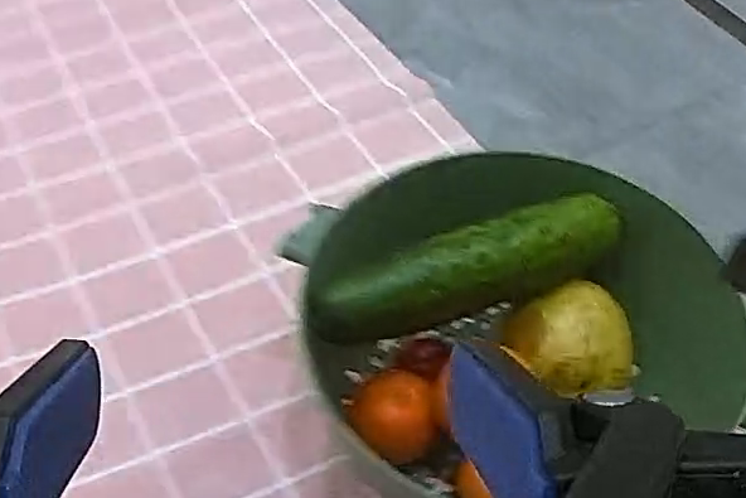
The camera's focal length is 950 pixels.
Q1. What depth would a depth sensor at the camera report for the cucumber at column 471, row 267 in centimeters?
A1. 38.9 cm

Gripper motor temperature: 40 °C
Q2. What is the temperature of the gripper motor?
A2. 40 °C

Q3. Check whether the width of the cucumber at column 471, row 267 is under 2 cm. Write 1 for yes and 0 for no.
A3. 0

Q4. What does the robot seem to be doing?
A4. It seems to be putting produce into a bowl or taking it out.

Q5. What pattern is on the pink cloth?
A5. It has a grid of white lines.

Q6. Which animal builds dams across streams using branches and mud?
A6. The beaver

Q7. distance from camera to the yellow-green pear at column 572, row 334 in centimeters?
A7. 39.2 cm

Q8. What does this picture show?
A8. A gripper is over a green colander holding a long green vegetable, a yellowish fruit and some orange and red produce, next to a pink checked cloth.

